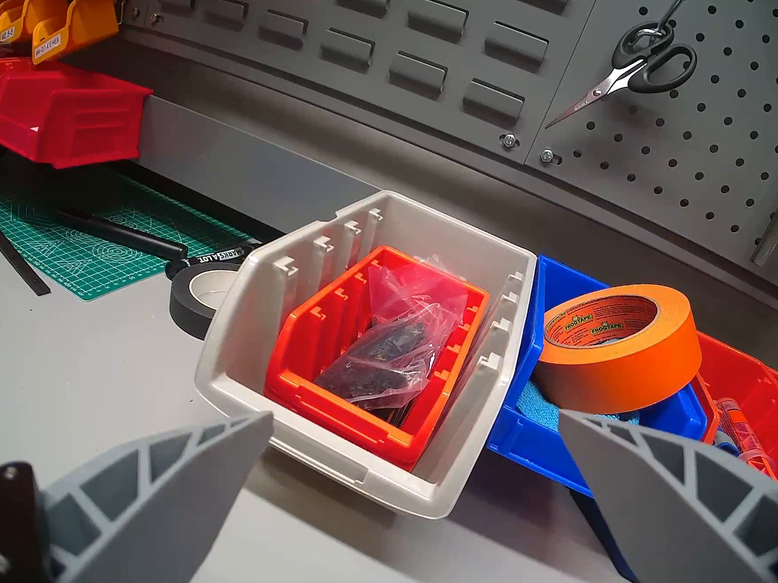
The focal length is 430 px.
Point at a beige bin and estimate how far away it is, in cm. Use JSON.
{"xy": [349, 453], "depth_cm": 21.2}
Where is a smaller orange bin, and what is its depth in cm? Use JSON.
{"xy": [324, 357], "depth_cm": 28.5}
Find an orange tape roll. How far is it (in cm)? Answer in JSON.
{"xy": [623, 351], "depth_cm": 23.7}
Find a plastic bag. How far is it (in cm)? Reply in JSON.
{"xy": [392, 338], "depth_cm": 30.5}
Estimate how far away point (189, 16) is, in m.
0.412
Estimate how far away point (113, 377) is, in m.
0.295
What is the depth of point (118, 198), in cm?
53.4
